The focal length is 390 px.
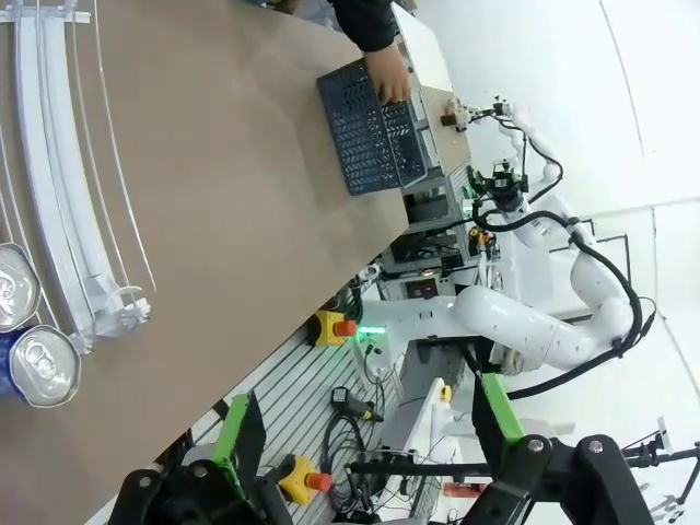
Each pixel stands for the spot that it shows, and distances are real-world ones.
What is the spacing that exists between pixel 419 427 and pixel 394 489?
214mm

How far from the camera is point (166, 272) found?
432mm

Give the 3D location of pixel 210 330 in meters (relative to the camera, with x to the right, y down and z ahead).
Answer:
(-0.190, 0.062, 0.483)

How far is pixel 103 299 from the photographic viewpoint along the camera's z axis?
1.139 feet

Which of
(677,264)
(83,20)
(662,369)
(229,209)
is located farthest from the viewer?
(677,264)

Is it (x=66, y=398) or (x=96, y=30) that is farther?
(x=96, y=30)

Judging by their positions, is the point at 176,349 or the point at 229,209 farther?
the point at 229,209

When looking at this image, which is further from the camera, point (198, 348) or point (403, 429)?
point (403, 429)

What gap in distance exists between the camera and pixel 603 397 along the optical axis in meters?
2.767

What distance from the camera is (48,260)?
0.296m

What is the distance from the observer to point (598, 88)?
3.192m

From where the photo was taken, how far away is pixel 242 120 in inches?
22.53

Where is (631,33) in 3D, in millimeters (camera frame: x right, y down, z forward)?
(2834, -2587, 2781)

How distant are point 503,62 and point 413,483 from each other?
13.518 ft

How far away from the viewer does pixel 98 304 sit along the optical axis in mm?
340

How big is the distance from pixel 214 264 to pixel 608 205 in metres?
4.231

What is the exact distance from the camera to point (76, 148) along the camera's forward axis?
32.4 centimetres

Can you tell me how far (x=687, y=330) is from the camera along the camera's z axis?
9.830 ft

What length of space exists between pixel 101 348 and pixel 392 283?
287.3 centimetres

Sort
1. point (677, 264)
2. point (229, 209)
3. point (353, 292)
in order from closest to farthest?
point (229, 209) → point (353, 292) → point (677, 264)

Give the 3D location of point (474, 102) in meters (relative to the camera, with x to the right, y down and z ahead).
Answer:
(1.272, -1.983, 3.904)

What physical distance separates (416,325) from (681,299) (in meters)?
4.119

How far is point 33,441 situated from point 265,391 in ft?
1.691
